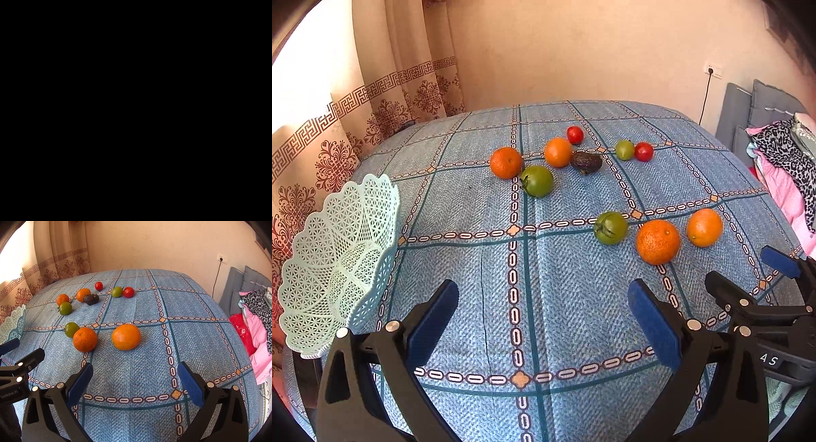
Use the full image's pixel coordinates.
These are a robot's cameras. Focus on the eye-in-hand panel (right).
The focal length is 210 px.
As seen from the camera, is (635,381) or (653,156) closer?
(635,381)

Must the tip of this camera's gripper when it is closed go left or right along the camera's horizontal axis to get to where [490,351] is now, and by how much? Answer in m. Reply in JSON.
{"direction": "left", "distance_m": 0.036}

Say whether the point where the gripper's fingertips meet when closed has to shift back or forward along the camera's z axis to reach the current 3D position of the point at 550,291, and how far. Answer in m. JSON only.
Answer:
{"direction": "forward", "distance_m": 0.022}

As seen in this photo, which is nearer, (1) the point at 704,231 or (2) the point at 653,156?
(1) the point at 704,231

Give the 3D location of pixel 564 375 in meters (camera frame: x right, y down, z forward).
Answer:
(0.015, 0.100, 0.111)

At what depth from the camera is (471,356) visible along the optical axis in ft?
0.396

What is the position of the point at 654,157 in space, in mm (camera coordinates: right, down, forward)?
(163, -94, 263)

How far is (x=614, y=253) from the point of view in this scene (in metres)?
0.171

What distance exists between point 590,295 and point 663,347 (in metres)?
0.088

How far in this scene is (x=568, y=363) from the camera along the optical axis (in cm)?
11.5

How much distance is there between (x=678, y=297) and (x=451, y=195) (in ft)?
0.838

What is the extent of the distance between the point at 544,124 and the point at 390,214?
28.4cm

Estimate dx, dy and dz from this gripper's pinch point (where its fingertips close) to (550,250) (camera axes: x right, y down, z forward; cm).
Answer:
(0.7, -1.2, 4.6)

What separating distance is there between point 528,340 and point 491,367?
0.108 ft

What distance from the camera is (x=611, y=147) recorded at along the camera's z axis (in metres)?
0.287

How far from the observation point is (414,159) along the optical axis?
11.61 inches

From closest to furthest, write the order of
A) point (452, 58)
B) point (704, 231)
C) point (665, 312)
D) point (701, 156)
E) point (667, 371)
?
1. point (665, 312)
2. point (667, 371)
3. point (704, 231)
4. point (701, 156)
5. point (452, 58)

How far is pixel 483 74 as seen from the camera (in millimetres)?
841

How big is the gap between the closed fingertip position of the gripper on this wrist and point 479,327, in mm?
62

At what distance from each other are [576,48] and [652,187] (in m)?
0.976

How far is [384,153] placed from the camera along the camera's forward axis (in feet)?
1.108

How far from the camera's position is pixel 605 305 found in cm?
14.2

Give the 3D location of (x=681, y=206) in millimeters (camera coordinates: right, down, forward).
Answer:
(160, -19, 201)

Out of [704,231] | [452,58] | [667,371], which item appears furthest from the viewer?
[452,58]

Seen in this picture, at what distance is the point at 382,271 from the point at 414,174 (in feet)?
0.688

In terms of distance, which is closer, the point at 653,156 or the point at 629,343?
the point at 629,343

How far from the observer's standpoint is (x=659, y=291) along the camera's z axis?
142 millimetres
